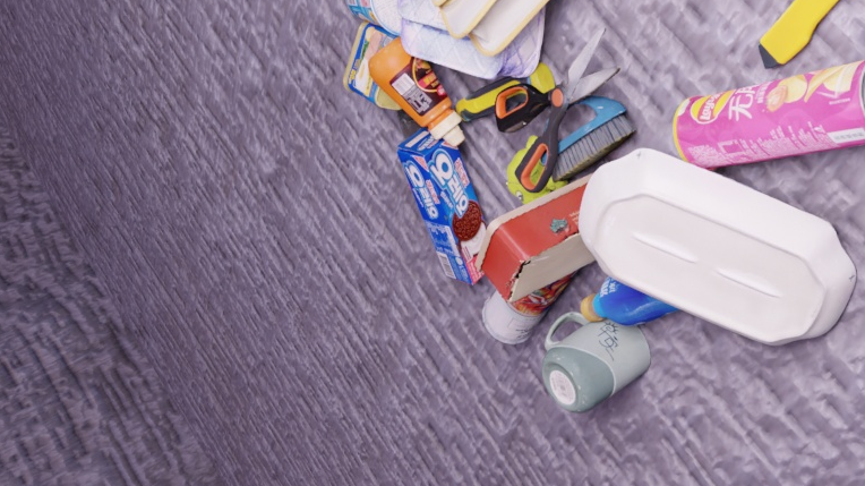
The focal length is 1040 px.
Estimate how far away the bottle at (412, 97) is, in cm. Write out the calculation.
Edge pixels: (373, 54), (464, 139)
Real size ≈ 15.2 cm
Apparent size = √((464 - 373)² + (139 - 54)²) = 125 px
Depth = focal length · real size / apparent size = 1040 · 15.2 / 125 = 126.5 cm
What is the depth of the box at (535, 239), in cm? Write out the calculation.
Edge pixels: (590, 176), (504, 300)
Real size ≈ 16.1 cm
Apparent size = √((590 - 504)² + (300 - 176)²) = 151 px
Depth = focal length · real size / apparent size = 1040 · 16.1 / 151 = 110.9 cm
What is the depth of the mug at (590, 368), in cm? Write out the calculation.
Edge pixels: (543, 362), (651, 362)
Real size ≈ 12.5 cm
Apparent size = 651 - 543 = 108 px
Depth = focal length · real size / apparent size = 1040 · 12.5 / 108 = 120.4 cm
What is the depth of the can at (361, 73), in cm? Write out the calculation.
Edge pixels: (368, 21), (377, 106)
Real size ≈ 11.0 cm
Apparent size = √((377 - 368)² + (106 - 21)²) = 85 px
Depth = focal length · real size / apparent size = 1040 · 11.0 / 85 = 134.6 cm
